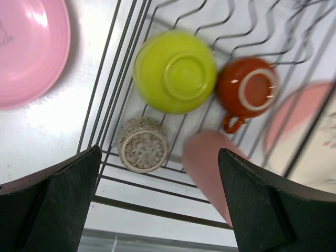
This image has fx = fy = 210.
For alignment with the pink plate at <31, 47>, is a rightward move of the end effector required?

Nope

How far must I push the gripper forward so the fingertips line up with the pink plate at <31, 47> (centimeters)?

15.4 cm

